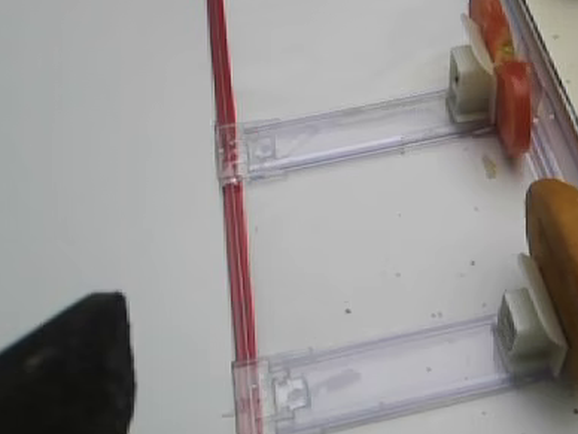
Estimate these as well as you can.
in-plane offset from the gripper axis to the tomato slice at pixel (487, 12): 2 in right; 0 in up
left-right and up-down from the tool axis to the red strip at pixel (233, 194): 3 in left; 3 in down
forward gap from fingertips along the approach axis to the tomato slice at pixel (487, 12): 11 in
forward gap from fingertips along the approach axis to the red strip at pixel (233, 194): 10 in
